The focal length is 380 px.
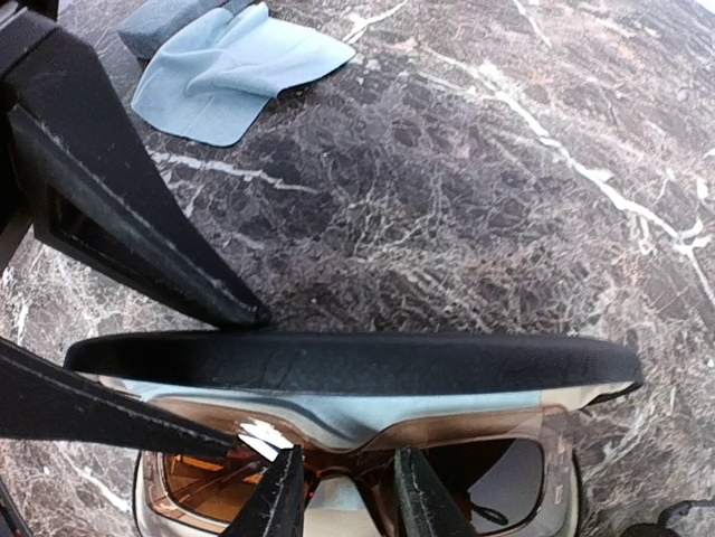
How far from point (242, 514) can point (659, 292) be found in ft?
0.604

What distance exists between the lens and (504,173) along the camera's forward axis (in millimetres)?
167

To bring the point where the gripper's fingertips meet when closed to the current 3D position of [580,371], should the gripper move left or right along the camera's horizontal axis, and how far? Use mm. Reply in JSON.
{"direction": "right", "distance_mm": 43}

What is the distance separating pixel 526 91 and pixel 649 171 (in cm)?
8.3

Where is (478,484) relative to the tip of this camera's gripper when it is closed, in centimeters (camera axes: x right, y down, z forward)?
(3.9, 1.3, 0.4)

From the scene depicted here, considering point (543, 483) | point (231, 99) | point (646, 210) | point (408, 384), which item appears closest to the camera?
point (408, 384)

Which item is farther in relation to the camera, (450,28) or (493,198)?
(450,28)

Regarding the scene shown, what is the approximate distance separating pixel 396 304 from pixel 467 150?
84mm

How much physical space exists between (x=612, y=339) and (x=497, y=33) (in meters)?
0.199

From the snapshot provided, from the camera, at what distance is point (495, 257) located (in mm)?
152

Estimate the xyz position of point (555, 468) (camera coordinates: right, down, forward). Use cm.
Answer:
(6.5, 6.2, 9.7)

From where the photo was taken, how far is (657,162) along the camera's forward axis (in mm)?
160

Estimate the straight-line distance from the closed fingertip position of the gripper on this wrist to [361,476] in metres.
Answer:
0.011

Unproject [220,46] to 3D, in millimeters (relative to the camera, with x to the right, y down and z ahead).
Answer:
(-86, -152, 222)

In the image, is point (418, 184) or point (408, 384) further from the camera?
point (418, 184)

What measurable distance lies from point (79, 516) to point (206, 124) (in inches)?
8.65

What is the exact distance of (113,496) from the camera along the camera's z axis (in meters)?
0.131

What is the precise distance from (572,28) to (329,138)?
0.670 feet

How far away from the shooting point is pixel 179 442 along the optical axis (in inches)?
2.57

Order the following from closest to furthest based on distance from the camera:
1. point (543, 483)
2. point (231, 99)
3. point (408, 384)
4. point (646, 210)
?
point (408, 384)
point (543, 483)
point (646, 210)
point (231, 99)

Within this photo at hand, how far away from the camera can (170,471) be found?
0.376 ft

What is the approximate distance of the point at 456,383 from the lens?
6.4 cm

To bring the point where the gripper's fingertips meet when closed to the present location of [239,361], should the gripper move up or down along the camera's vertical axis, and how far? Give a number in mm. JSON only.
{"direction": "up", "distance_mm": 34}

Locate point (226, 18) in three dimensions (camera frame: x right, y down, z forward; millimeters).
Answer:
(-86, -179, 225)

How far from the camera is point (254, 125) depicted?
0.195 metres

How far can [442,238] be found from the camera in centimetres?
15.8

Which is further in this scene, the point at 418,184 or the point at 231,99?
the point at 231,99
